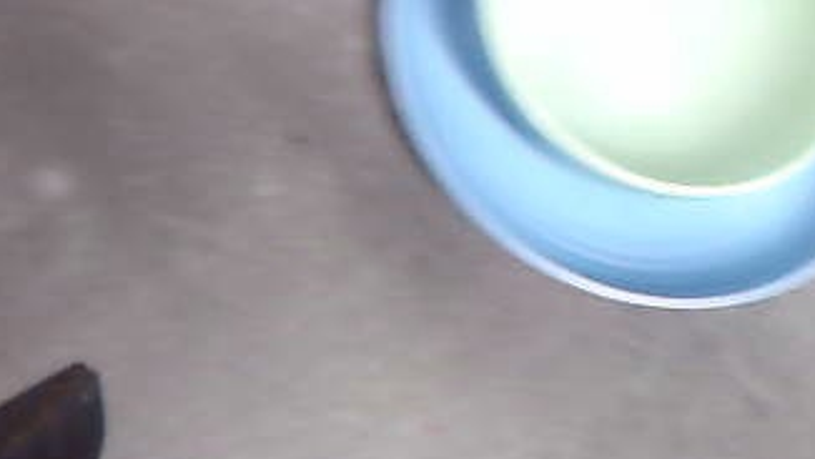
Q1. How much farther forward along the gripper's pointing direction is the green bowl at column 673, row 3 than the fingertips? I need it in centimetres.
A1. Looks like 33.5 cm.

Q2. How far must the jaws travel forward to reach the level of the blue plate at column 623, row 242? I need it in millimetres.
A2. Roughly 261 mm.

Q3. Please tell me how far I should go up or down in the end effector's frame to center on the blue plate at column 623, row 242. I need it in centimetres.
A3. You'd move 11.4 cm down.

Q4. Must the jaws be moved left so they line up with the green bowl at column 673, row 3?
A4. No.

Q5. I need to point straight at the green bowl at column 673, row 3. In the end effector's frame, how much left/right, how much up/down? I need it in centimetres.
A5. Move 5.7 cm right and 4.5 cm down.

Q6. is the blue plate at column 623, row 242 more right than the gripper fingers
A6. Yes.

